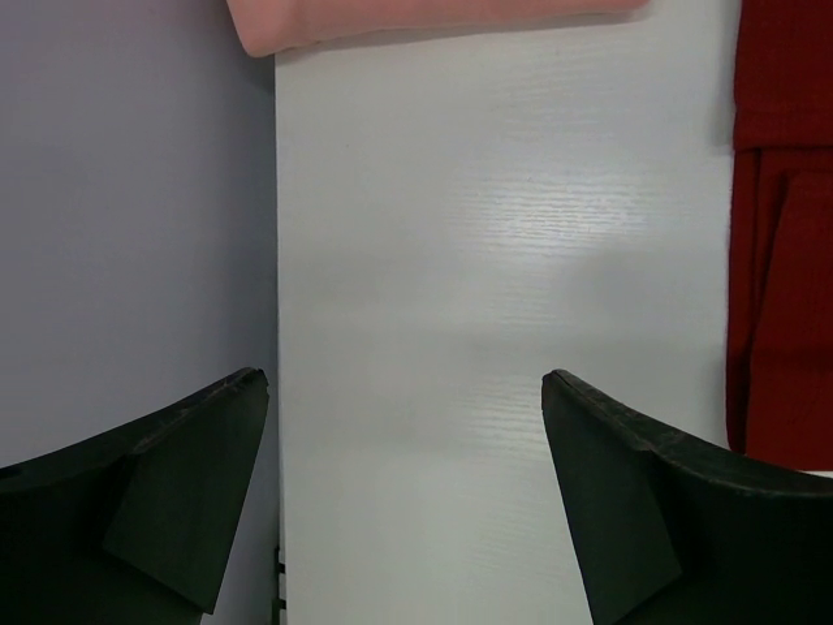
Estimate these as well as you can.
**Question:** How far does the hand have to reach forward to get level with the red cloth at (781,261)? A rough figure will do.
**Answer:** 3 inches

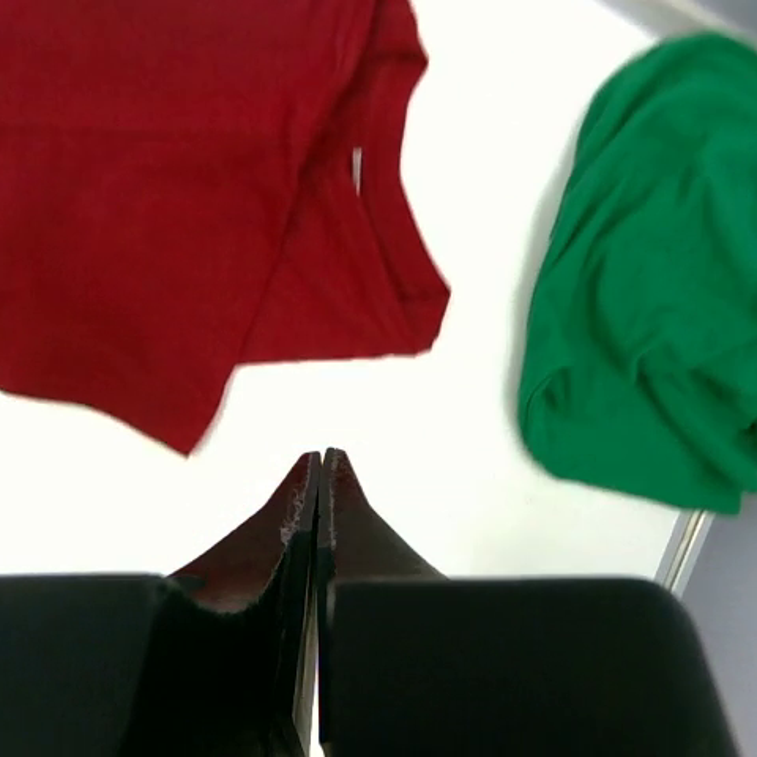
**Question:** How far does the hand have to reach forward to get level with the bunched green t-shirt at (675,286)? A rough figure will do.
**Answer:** 7 inches

